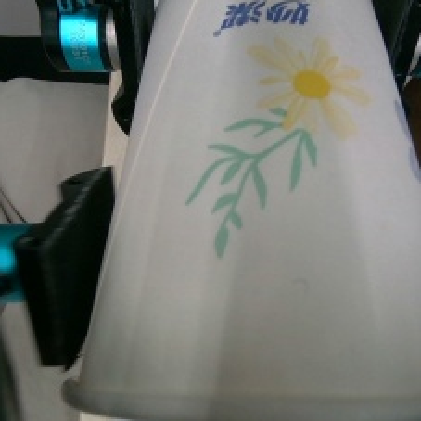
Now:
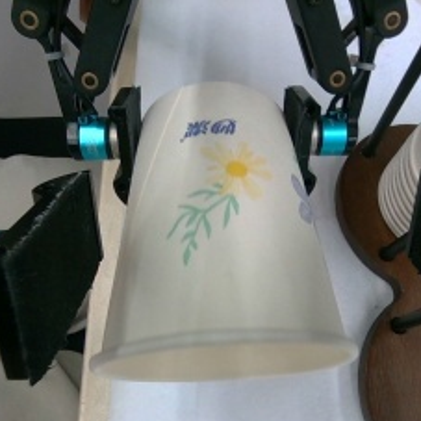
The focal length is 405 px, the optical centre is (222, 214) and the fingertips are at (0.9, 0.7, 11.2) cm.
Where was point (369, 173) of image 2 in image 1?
out of view
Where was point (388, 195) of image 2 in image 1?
out of view
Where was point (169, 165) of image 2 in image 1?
[195, 75]
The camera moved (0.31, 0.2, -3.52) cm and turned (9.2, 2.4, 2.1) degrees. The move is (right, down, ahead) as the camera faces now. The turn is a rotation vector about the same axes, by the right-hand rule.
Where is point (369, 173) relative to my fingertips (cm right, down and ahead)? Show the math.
Same point in image 1: out of view, so can't triangulate
Estimated depth: about 23.9 cm
Right of the camera = (x - centre x) * depth / focal length = (369 - 222) * 23.9 / 405 = 8.7 cm
Down from the camera = (y - centre y) * depth / focal length = (173 - 214) * 23.9 / 405 = -2.4 cm
Offset = (right, down, depth) - fingertips = (8.7, -2.4, 23.9) - (0.9, 0.7, 11.2) = (7.8, -3.1, 12.7) cm
If I closed now, would that point be between the fingertips? no
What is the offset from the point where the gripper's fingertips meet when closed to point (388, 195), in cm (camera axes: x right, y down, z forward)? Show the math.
Same point in image 1: out of view, so can't triangulate
Estimated depth: about 21.5 cm
Right of the camera = (x - centre x) * depth / focal length = (388 - 222) * 21.5 / 405 = 8.8 cm
Down from the camera = (y - centre y) * depth / focal length = (195 - 214) * 21.5 / 405 = -1.0 cm
Offset = (right, down, depth) - fingertips = (8.8, -1.0, 21.5) - (0.9, 0.7, 11.2) = (7.9, -1.7, 10.3) cm
If I closed now, would that point be between the fingertips? no
